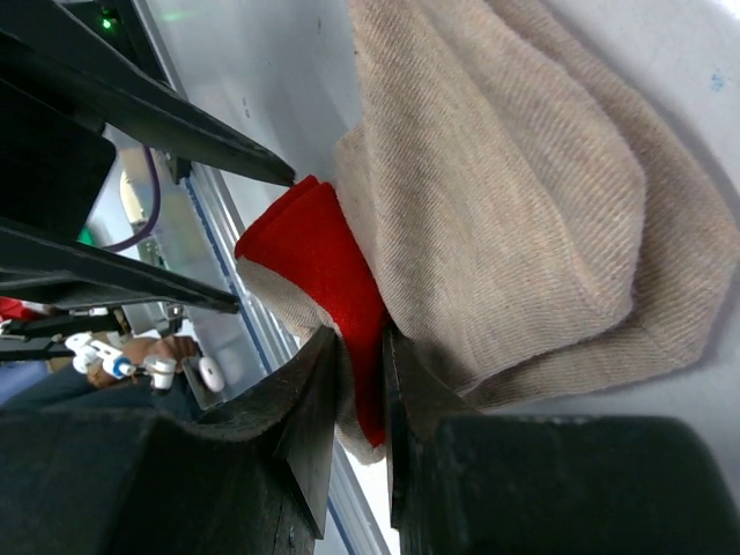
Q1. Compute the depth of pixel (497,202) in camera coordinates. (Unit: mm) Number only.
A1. 82

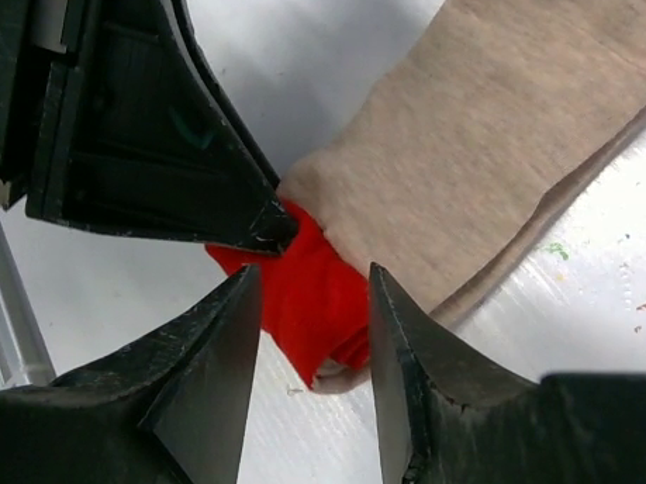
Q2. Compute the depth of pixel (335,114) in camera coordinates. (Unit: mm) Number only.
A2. 222

